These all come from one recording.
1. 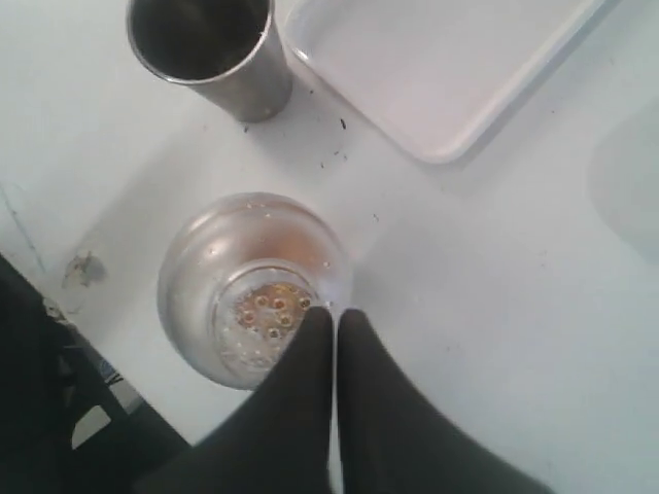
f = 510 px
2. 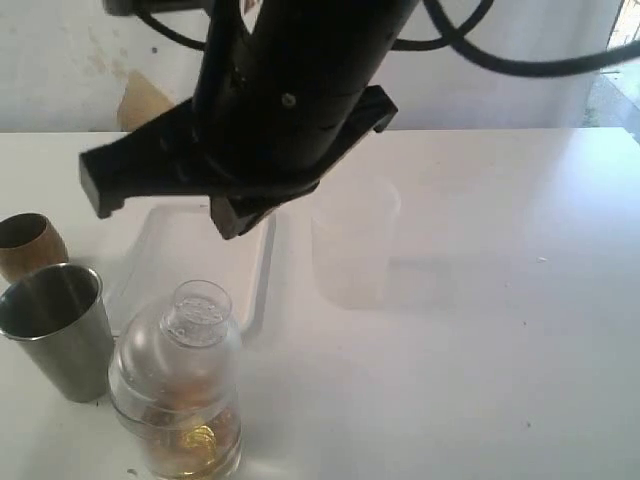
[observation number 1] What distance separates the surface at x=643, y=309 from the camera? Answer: 35.6 centimetres
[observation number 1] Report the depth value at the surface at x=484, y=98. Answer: 37.7 centimetres
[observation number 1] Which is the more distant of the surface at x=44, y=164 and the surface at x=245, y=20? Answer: the surface at x=44, y=164
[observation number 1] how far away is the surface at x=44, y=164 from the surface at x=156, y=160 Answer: 10.0 centimetres
